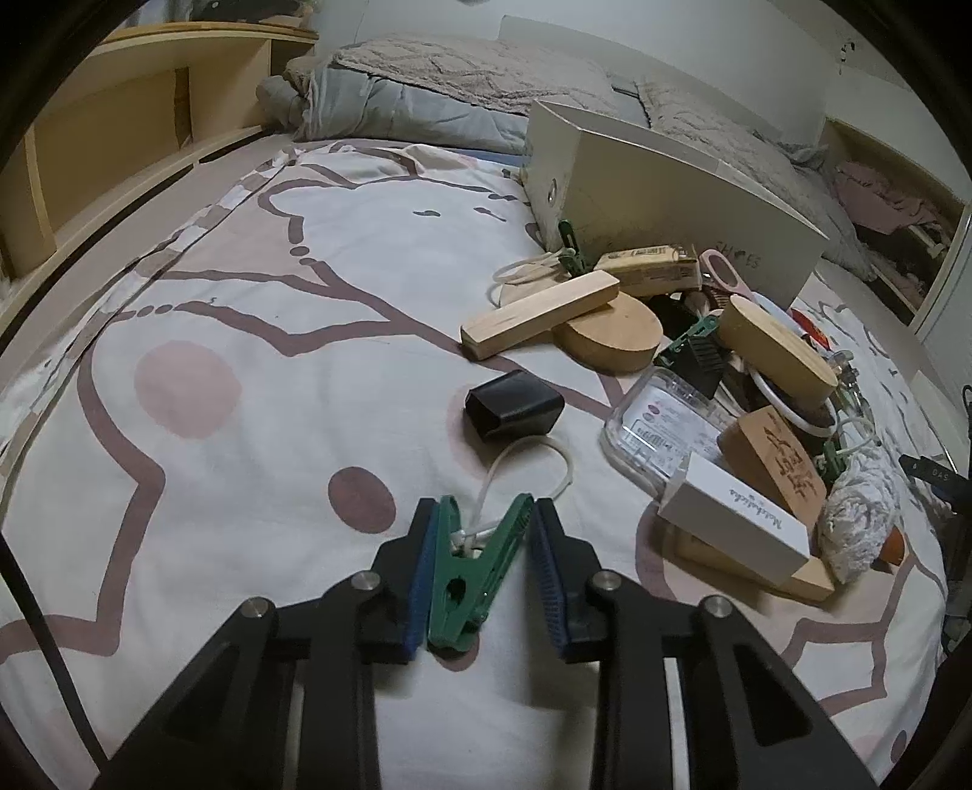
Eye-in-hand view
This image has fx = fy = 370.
[request] What's the small black box near (514, 405)'s width?
[reply] Approximately 1.4 inches.
[request] In this picture, how far from the camera is the white box near (735, 526)?
[reply] Approximately 4.1 inches.
[request] Need the farther of the tall shoe box near (669, 201) and the green clip near (474, 572) from the camera.
[reply] The tall shoe box.
[request] Nearer to camera: the small black box near (514, 405), or the bed sheet near (243, 304)?
[reply] The small black box.
[request] How long would a straight line from the green clip near (474, 572) to the small black box near (514, 405) be?
[reply] Approximately 2.4 inches.
